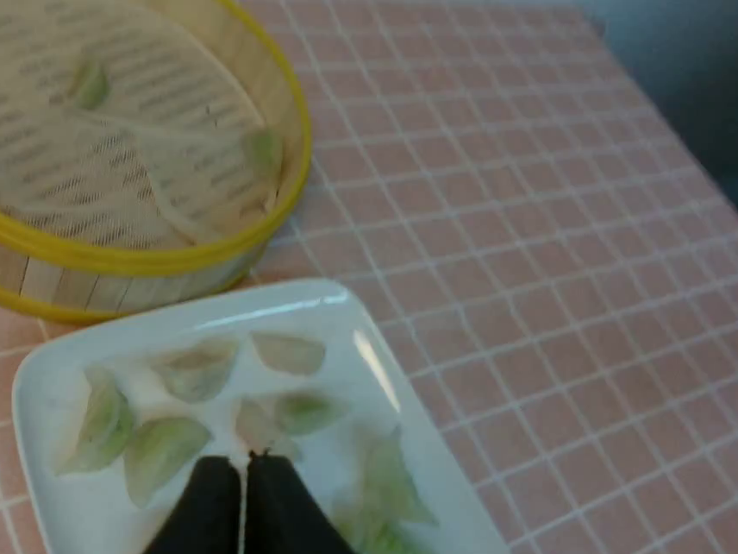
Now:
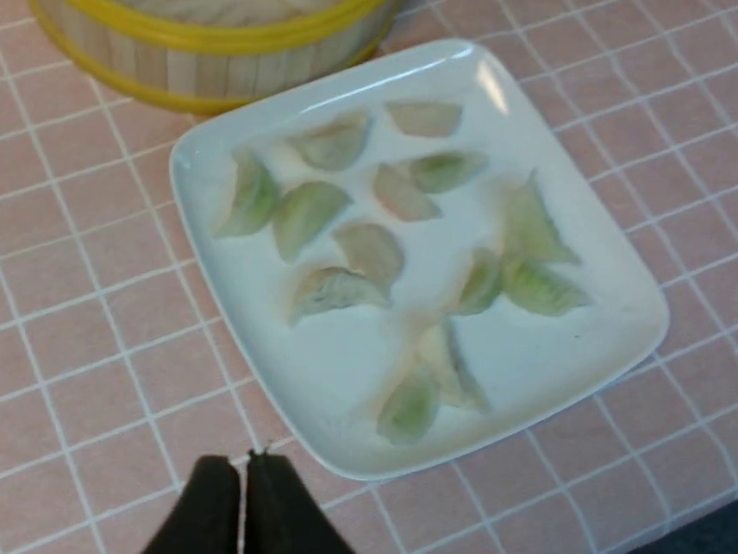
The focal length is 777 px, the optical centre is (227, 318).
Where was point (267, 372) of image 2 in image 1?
out of view
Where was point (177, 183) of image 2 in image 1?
[19, 407]
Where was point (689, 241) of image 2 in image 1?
[530, 503]
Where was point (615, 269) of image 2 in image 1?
[469, 534]
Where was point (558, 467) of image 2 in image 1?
out of view
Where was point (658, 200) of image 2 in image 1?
[500, 455]
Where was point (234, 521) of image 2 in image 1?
on the gripper
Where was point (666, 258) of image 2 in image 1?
[512, 521]
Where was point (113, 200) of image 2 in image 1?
out of view
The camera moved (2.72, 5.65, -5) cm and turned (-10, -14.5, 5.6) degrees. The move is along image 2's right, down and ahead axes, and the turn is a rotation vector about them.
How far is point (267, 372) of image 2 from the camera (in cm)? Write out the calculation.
Same point in image 1: out of view, so can't triangulate
Depth ~ 41.8 cm
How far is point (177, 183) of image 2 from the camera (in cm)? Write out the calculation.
Same point in image 1: (19, 407)
Lens distortion: small
Corrected for the turn = (19, 407) rotated by (10, 14.5, -5.6) degrees = (224, 279)
Parallax in y = 279 - 183 = 96 px
Pixels from centre = 279 - 318 = -39 px
Depth = (focal length * move down - pixels from centre * move ahead) / parallax = (777 * 5.65 - (-39) * (-5)) / 96 = (4390.05 - 195) / 96 = 4195.05 / 96 = 43.7 cm
